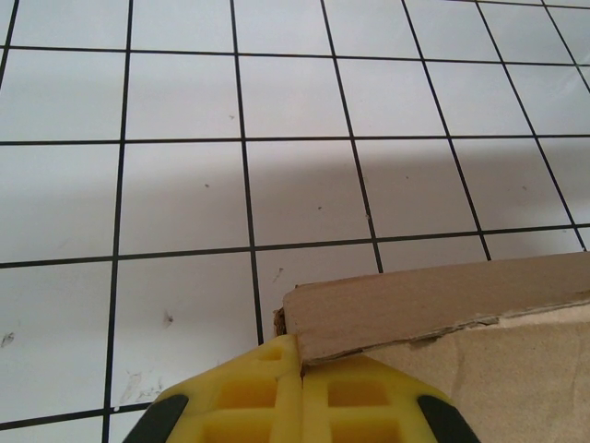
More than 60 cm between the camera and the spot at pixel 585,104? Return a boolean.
False
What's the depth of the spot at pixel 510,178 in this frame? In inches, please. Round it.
~14 in
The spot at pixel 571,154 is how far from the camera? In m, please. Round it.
~0.37 m
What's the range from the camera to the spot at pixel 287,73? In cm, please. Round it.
~35 cm
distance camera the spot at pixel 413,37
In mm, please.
~403 mm
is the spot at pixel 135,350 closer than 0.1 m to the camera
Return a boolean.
False
